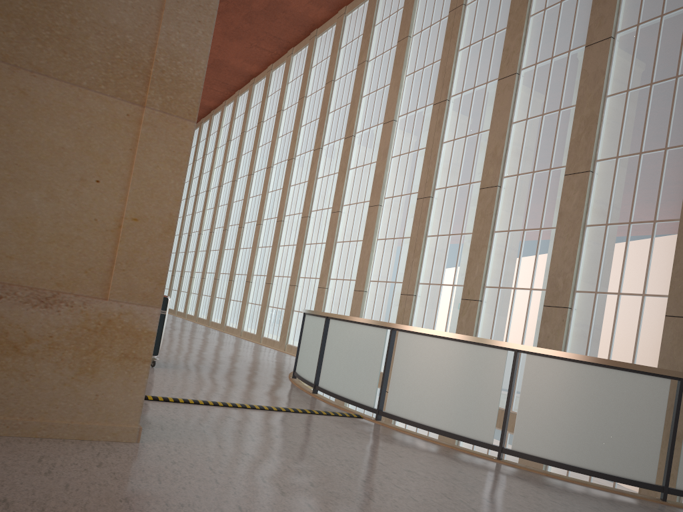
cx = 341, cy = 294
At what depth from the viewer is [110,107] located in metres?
6.07

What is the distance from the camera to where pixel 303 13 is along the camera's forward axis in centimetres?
3135

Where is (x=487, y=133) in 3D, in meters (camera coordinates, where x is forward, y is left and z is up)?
(18.81, -4.65, 5.13)

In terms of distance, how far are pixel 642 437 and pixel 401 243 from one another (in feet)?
47.6

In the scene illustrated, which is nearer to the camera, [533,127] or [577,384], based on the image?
[577,384]

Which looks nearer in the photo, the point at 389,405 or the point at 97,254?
the point at 97,254

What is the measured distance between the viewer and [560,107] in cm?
1626

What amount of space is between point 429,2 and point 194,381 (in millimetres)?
18733

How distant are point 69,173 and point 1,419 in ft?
8.15

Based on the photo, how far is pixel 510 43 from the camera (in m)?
18.4

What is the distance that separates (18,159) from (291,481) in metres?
4.12

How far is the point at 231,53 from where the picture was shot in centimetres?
3793

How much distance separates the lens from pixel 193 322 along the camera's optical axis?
116 ft

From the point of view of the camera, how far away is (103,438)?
6.13 m

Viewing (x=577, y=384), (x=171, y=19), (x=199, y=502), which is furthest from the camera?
(x=577, y=384)

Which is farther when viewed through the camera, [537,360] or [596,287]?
[596,287]

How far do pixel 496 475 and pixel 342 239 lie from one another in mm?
19018

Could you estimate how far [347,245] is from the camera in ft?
84.1

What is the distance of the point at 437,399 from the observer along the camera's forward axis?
959 centimetres

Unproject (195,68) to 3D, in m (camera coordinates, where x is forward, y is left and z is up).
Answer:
(6.44, 1.59, 2.47)

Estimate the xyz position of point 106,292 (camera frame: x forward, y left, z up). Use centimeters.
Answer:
(614, 244, 2)

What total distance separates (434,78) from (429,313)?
8982 millimetres

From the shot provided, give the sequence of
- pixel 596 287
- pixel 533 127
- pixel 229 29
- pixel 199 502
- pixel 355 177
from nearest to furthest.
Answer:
pixel 199 502 < pixel 596 287 < pixel 533 127 < pixel 355 177 < pixel 229 29
